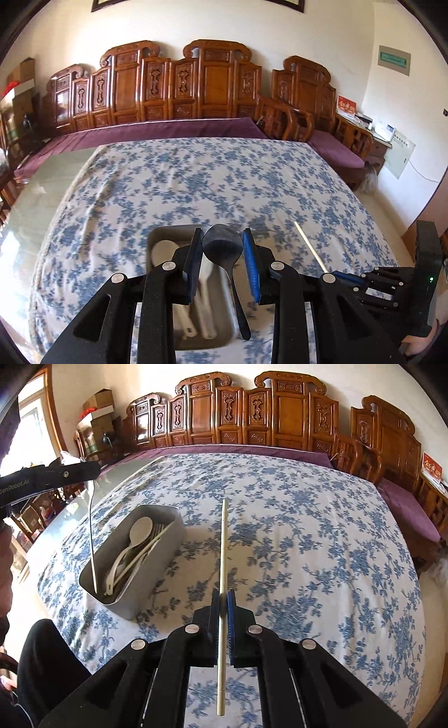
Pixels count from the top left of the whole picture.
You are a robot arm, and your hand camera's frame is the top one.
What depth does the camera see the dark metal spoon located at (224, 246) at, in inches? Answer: About 4.7 inches.
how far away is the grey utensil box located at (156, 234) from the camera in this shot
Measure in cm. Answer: About 28.8 centimeters.
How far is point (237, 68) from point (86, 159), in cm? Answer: About 118.3 centimeters.
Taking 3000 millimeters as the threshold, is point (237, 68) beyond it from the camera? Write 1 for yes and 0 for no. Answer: 0
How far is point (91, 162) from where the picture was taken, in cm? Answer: About 50.6 centimeters.
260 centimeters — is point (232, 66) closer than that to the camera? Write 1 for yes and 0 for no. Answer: 1
